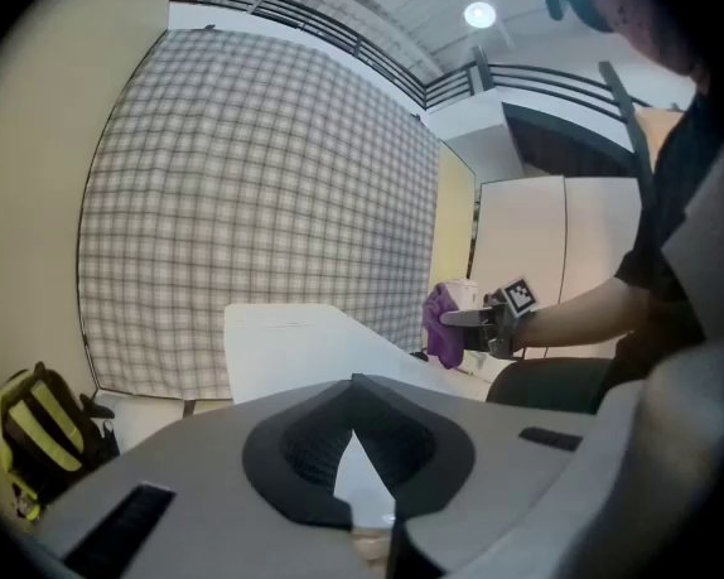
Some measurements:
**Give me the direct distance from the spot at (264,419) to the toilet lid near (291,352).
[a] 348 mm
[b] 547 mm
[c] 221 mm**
a

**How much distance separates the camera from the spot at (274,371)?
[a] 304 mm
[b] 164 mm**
a

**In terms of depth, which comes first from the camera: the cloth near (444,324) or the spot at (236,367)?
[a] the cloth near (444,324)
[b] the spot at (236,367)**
b

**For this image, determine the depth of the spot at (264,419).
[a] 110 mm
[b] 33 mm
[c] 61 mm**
c

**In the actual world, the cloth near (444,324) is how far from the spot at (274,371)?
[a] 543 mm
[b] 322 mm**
b

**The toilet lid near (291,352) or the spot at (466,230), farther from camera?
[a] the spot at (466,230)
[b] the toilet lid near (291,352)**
a

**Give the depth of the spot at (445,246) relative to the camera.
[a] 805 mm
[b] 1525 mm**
b

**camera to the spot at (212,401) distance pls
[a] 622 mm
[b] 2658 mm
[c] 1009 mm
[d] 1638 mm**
a

